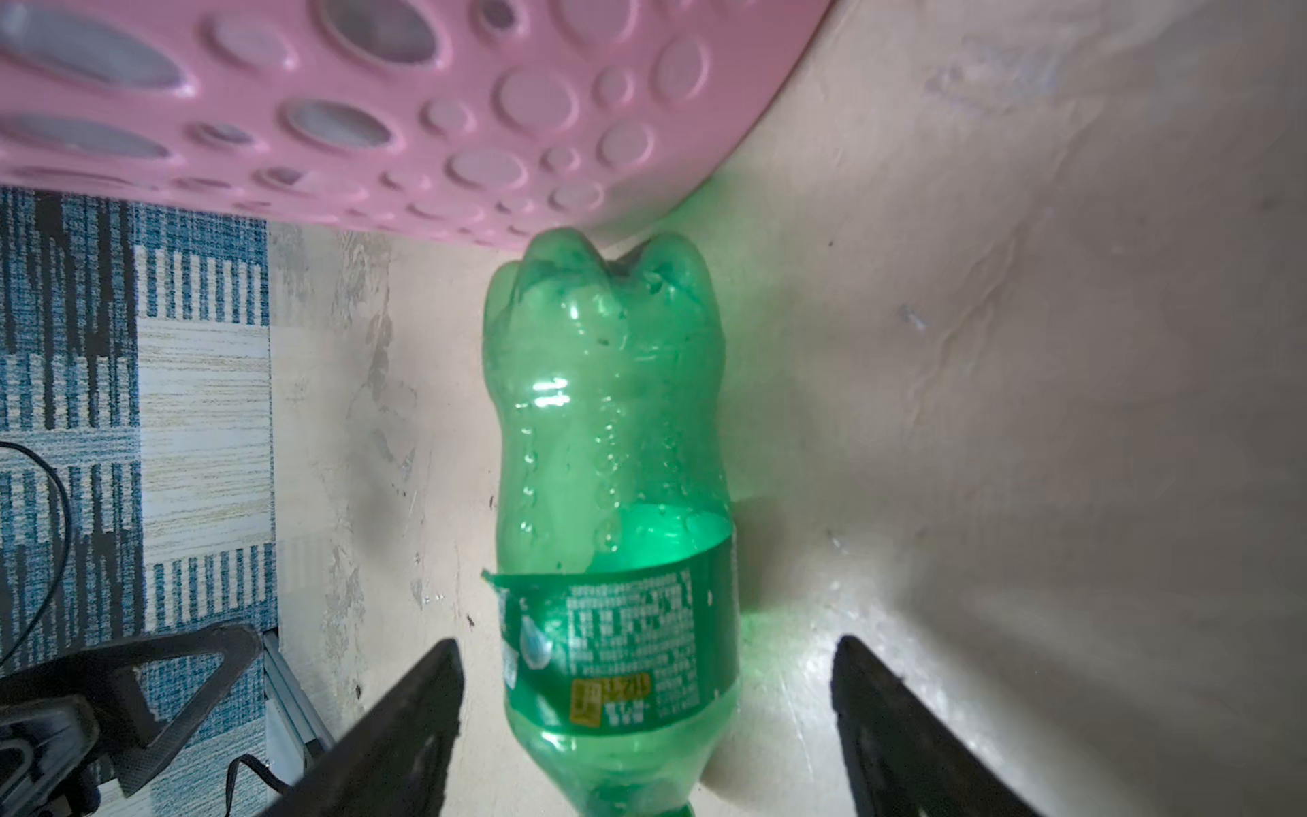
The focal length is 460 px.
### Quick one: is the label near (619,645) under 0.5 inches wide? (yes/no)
no

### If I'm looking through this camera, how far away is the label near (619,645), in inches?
3.7 inches

